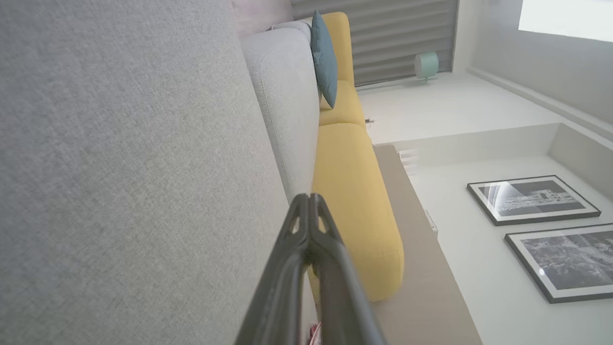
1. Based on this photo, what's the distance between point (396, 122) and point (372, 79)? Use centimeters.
159.0 centimeters
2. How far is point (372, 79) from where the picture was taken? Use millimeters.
3638 millimeters
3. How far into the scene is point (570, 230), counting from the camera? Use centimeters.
130.2 centimeters
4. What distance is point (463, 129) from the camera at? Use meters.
1.990 meters
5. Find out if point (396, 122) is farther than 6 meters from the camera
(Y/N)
N
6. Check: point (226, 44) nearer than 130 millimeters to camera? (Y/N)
N
